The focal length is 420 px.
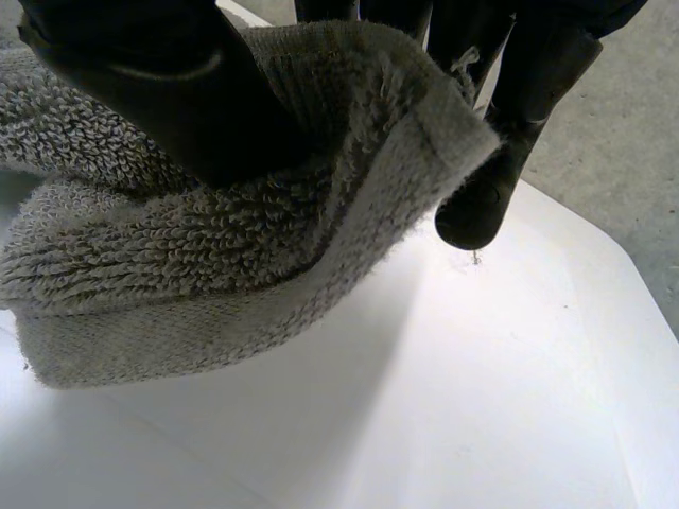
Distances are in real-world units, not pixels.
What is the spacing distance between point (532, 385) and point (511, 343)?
28 mm

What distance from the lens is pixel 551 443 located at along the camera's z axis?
201mm

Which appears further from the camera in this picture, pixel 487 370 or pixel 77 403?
pixel 487 370

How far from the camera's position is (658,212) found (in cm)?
54.6

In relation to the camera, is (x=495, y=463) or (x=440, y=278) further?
(x=440, y=278)

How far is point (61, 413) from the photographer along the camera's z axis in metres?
0.116

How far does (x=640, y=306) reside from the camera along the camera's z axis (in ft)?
1.348

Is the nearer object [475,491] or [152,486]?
[152,486]

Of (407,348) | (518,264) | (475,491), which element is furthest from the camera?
(518,264)

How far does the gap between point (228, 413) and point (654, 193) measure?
613 millimetres

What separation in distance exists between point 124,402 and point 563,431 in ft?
0.675

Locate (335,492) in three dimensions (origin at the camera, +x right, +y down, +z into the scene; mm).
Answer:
(0, 79, 135)

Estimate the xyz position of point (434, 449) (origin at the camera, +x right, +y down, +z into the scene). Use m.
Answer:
(0.039, 0.079, 0.166)

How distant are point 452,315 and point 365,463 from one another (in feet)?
0.370

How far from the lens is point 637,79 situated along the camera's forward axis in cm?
48.6

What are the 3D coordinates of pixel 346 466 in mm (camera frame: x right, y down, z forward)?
(4, 75, 144)

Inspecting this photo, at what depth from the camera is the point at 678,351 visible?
37.3cm

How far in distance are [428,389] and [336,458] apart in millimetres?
60

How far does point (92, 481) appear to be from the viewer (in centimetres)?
10.9

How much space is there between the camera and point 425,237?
0.968 feet

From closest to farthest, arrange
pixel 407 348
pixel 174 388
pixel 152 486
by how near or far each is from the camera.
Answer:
pixel 152 486, pixel 174 388, pixel 407 348

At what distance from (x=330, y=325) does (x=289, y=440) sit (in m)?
0.058

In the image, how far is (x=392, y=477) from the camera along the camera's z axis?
0.148m
